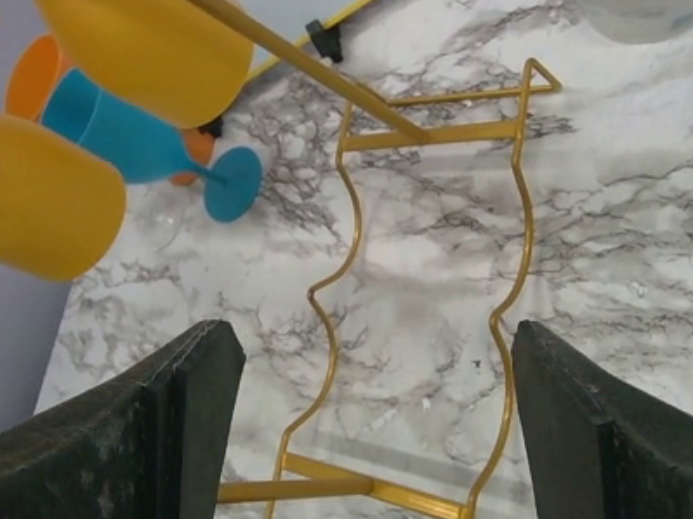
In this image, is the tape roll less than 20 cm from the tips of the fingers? no
